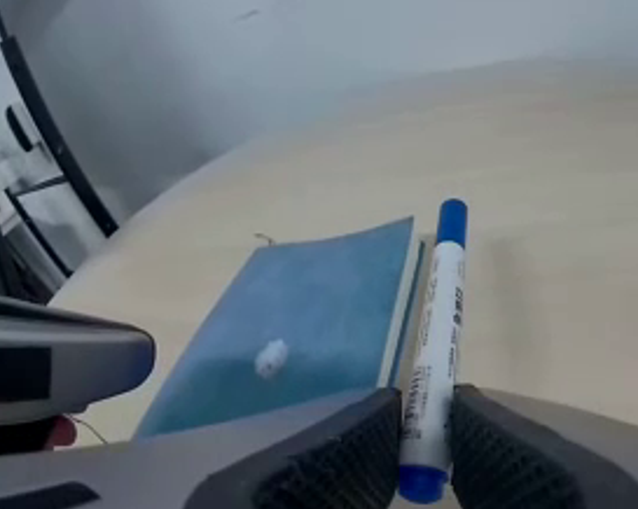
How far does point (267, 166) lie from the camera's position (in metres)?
0.51

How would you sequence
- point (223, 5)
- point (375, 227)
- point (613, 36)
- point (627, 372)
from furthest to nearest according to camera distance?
point (223, 5) → point (613, 36) → point (375, 227) → point (627, 372)

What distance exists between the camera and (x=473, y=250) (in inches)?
8.41

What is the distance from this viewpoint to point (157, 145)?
1.20 m

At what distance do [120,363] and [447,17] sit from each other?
2.366 ft

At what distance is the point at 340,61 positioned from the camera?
2.372ft

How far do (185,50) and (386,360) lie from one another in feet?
3.36

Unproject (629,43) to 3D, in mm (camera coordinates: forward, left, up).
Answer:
(406, -547, 388)

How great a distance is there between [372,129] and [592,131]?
29.4 centimetres

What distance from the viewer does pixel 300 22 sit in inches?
27.70

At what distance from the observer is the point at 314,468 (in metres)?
0.07

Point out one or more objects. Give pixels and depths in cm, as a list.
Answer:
- notebook [283, 316]: 23.3 cm
- marker [435, 339]: 12.6 cm

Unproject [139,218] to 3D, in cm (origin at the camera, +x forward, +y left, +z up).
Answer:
(57.6, 29.4, 5.3)

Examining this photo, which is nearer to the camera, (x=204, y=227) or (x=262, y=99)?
(x=204, y=227)

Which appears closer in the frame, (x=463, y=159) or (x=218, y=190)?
(x=463, y=159)

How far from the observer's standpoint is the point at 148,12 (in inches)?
34.05

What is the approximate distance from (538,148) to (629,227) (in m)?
0.14

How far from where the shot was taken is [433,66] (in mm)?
634
